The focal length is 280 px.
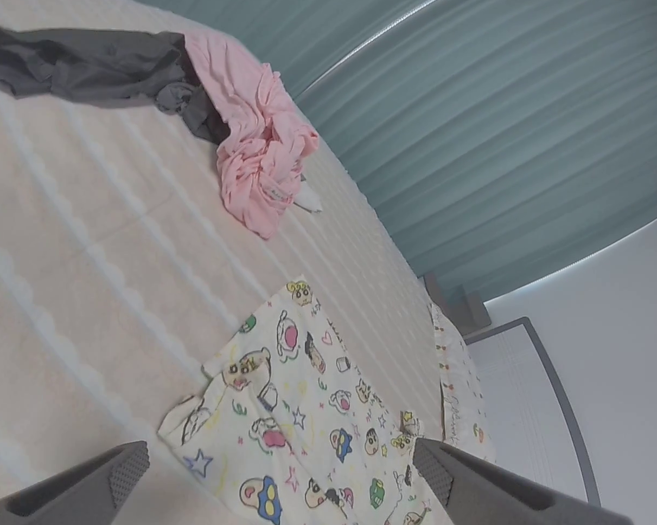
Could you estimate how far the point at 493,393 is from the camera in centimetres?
116.1

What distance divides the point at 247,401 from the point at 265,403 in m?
0.029

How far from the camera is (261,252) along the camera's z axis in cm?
41.3

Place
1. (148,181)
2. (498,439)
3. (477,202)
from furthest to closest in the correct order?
(477,202), (498,439), (148,181)

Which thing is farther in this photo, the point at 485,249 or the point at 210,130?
the point at 485,249

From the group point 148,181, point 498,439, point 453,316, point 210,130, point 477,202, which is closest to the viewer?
point 148,181

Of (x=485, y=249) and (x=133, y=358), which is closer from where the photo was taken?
(x=133, y=358)

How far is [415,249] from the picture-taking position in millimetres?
1753

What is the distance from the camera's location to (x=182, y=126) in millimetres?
409

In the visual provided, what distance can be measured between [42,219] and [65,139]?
117 mm

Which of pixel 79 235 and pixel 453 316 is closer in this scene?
pixel 79 235

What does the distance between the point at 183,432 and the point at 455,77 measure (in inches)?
67.08

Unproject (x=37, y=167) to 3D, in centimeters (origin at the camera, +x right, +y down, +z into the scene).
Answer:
(-26.5, -10.5, 17.7)

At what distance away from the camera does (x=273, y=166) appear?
41.2 cm

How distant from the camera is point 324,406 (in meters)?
0.352

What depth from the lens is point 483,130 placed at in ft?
4.468

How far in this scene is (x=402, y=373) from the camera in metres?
0.663

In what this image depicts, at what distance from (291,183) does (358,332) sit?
12.48 inches

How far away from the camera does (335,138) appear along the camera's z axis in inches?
59.08

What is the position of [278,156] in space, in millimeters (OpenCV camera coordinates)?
(-71, -161, 415)

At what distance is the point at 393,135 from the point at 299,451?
60.00 inches

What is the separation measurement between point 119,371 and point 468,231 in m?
1.787

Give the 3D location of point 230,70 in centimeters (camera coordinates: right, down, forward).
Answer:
(-14.8, -32.7, 41.0)
